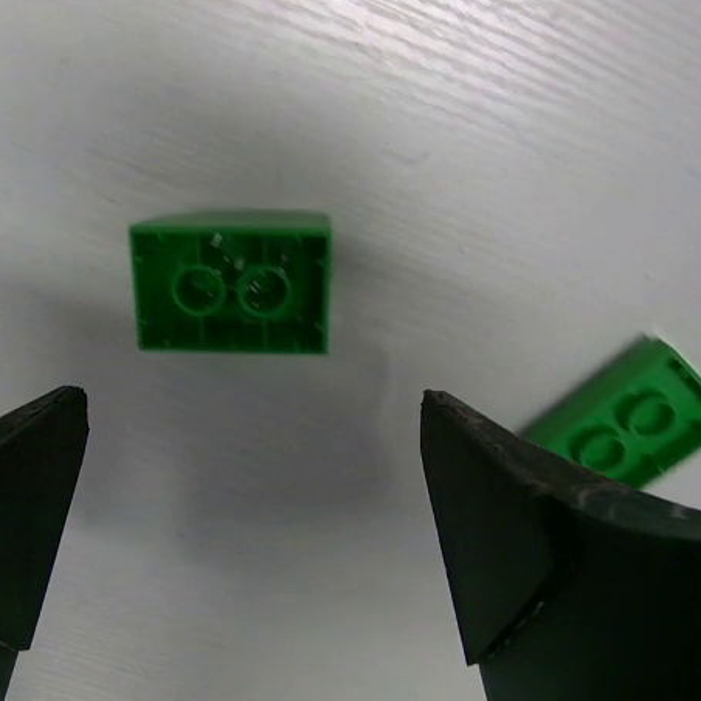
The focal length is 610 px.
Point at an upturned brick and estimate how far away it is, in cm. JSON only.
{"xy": [234, 283], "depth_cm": 14.8}
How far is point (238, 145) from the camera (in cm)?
15.5
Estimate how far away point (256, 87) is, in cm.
15.0
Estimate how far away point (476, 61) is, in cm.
14.5
